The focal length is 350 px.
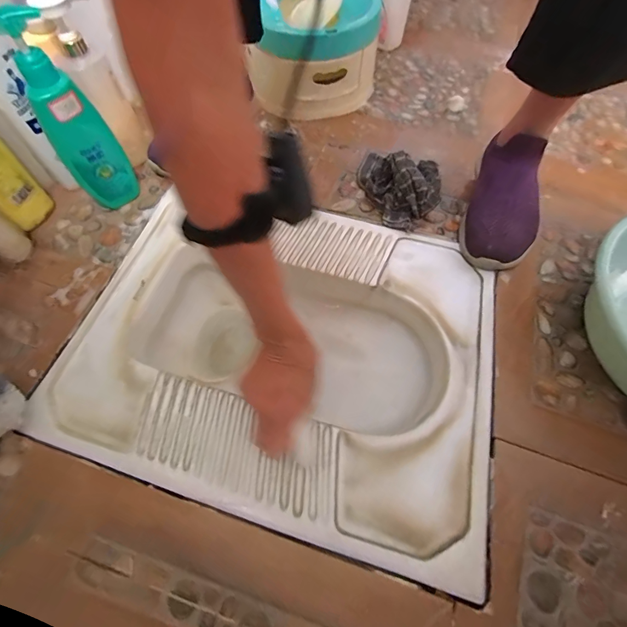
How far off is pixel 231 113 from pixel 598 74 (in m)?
0.422

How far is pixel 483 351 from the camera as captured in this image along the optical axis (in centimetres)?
45.0

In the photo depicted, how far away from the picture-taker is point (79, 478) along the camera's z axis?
37.5 cm

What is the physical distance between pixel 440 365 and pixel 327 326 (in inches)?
6.91

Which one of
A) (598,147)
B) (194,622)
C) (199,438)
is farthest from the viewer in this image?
(598,147)

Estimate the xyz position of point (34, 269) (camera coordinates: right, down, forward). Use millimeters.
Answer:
(-392, -64, 475)

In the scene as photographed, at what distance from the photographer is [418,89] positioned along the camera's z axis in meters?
0.819

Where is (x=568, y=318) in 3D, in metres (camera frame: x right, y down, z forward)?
(0.334, 0.004, 0.476)

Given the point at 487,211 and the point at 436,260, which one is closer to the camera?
the point at 487,211

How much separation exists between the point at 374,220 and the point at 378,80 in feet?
1.636

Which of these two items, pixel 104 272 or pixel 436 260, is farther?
pixel 436 260

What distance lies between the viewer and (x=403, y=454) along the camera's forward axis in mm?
398

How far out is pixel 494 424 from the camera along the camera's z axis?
0.413 m

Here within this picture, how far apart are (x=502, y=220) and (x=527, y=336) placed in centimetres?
16.0

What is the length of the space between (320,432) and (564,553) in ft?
0.832

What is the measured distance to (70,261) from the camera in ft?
1.607

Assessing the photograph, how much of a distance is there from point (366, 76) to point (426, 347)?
63.0 cm

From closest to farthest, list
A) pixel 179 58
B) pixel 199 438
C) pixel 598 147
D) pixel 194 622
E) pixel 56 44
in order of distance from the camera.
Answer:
pixel 179 58, pixel 194 622, pixel 199 438, pixel 56 44, pixel 598 147

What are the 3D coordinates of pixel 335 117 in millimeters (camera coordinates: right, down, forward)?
(49, -444, 767)

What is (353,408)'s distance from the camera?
527 millimetres

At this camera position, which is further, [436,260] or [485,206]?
[436,260]

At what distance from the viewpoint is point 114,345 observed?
44.7 cm

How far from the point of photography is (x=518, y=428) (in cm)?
41.4
